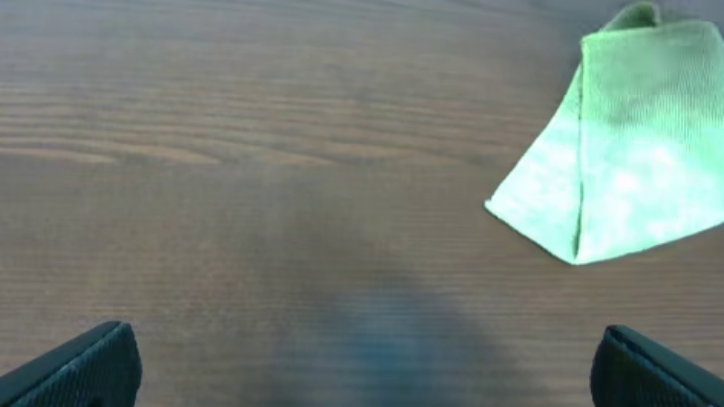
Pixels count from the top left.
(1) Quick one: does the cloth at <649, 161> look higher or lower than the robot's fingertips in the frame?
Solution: In the frame, the cloth at <649, 161> appears higher than the robot's fingertips.
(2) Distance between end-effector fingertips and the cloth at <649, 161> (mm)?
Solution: About 333 mm from the cloth at <649, 161>.
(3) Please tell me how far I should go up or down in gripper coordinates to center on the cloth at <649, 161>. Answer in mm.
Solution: It's 74 mm down.
